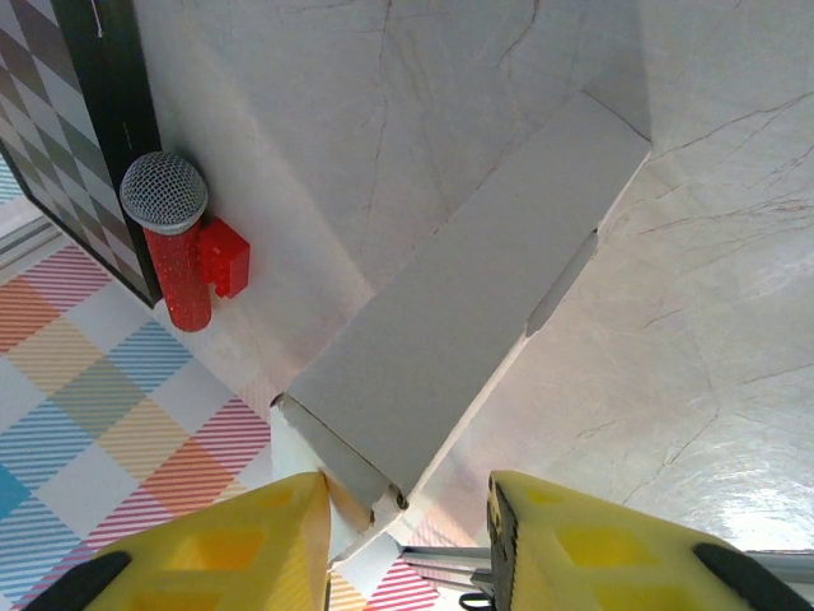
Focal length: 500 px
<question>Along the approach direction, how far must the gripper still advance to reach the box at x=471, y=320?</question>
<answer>0.025 meters</answer>
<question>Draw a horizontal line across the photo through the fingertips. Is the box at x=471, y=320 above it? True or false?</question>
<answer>True</answer>
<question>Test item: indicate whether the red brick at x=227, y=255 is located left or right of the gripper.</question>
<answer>Left</answer>
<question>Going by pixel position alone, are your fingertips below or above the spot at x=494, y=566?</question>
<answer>Above</answer>
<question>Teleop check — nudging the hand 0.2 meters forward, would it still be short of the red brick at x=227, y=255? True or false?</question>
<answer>True</answer>
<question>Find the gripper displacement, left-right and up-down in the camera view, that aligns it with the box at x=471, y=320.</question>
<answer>0.013 meters to the right; 0.024 meters up</answer>
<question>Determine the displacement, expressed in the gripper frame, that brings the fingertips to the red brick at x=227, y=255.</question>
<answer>0.126 meters to the left; 0.051 meters down; 0.266 meters forward</answer>
